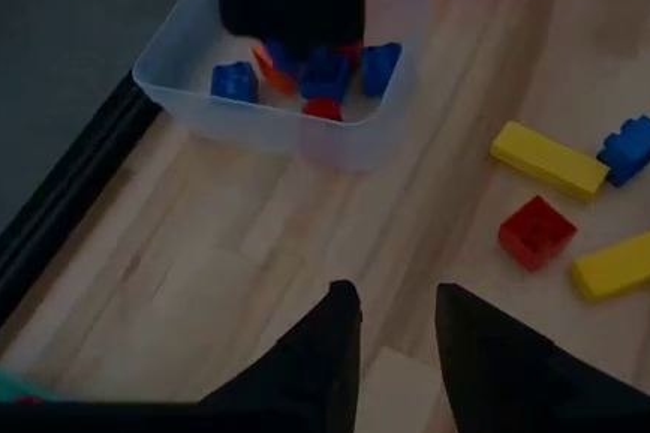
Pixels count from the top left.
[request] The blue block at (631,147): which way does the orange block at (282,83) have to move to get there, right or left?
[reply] right
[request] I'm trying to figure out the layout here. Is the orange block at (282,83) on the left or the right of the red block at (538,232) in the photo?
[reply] left
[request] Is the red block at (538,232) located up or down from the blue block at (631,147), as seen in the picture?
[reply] down
